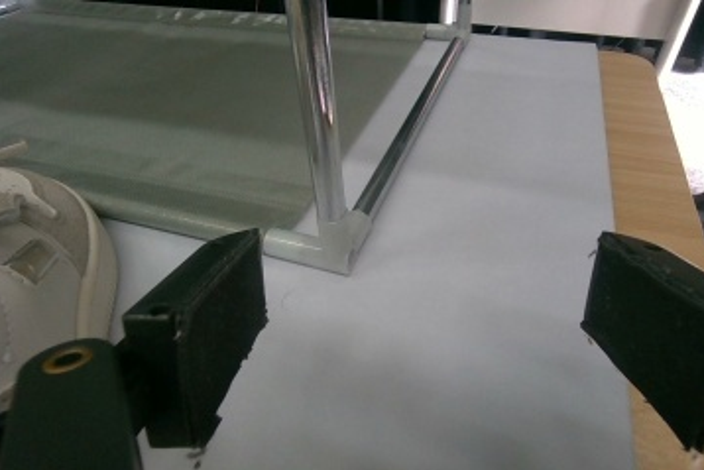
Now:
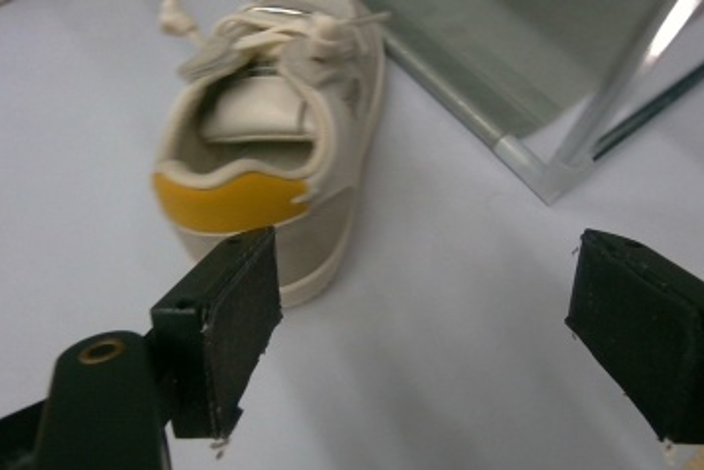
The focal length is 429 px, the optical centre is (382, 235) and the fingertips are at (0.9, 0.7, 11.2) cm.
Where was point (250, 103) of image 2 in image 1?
out of view
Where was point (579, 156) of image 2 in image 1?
[337, 206]
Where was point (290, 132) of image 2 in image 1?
out of view
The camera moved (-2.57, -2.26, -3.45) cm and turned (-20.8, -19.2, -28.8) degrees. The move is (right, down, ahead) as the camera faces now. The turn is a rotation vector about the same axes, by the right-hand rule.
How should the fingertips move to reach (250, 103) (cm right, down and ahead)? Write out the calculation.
In image 1: out of view, so can't triangulate
Depth ≈ 14.9 cm
Right of the camera = (x - centre x) · depth / focal length = (250 - 382) · 14.9 / 429 = -4.6 cm
Down from the camera = (y - centre y) · depth / focal length = (103 - 235) · 14.9 / 429 = -4.6 cm
From the fingertips = (right, down, depth) - fingertips = (-4.6, -4.6, 14.9) - (0.9, 0.7, 11.2) = (-5.5, -5.3, 3.7) cm
Would the fingertips close on that exact spot? no
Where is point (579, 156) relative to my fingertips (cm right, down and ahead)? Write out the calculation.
In image 1: (337, 206)
Lens distortion: small
Without the rotation = (337, 206) rotated by (20.8, 19.2, 28.8) degrees = (546, 58)
Shift in y = 58 - 156 = -98 px
Pixels from centre = 58 - 235 = -177 px
Depth = (focal length · move down - pixels from centre · move ahead) / shift = (429 · (-2.26) - (-177) · (-3.45)) / (-98) = (-969.54 - 610.65) / (-98) = -1580.19 / (-98) = 16.1 cm
Right of the camera = (x - centre x) · depth / focal length = (579 - 382) · 16.1 / 429 = 7.4 cm
Down from the camera = (y - centre y) · depth / focal length = (156 - 235) · 16.1 / 429 = -3.0 cm
From the fingertips = (right, down, depth) - fingertips = (7.4, -3.0, 16.1) - (0.9, 0.7, 11.2) = (6.5, -3.7, 4.9) cm
Would the fingertips close on that exact spot? no
